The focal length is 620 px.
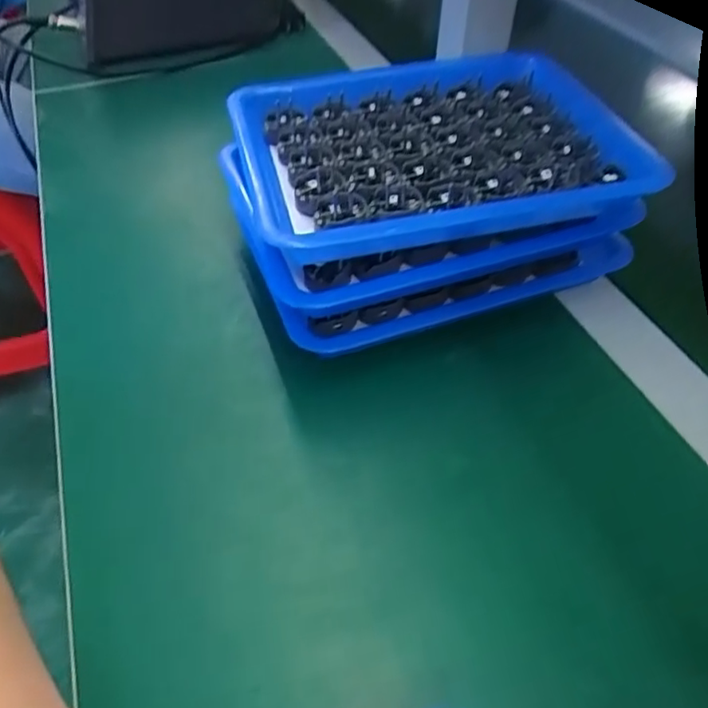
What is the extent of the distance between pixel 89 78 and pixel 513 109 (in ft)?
1.388

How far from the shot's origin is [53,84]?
0.616m

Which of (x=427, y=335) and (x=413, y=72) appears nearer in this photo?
(x=427, y=335)

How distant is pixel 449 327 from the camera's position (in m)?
0.367

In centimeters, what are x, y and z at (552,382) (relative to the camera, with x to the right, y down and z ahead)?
(11.1, 1.6, 34.6)

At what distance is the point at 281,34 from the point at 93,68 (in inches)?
8.15

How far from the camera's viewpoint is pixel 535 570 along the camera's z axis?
0.285 meters

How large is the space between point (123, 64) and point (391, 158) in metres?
0.444

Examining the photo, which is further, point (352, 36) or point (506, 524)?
point (352, 36)

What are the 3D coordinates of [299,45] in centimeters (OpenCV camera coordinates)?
(-5.9, -33.3, 67.2)

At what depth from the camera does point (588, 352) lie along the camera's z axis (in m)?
0.354

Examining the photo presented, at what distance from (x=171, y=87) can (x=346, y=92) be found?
1.176 ft

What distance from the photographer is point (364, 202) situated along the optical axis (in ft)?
1.070

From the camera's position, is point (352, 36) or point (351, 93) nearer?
point (351, 93)

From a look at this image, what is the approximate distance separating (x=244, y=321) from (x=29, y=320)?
1546 mm

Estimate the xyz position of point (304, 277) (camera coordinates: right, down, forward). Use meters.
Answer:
(-0.026, -0.041, 0.329)

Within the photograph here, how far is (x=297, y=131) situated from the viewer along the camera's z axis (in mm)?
380

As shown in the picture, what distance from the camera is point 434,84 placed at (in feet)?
1.279

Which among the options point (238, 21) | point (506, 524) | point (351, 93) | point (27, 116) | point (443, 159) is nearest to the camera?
point (506, 524)

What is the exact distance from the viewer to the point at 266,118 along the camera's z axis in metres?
0.394

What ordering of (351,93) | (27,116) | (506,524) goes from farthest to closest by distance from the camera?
(27,116)
(351,93)
(506,524)

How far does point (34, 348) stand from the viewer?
120.8 centimetres

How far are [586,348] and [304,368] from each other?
161mm
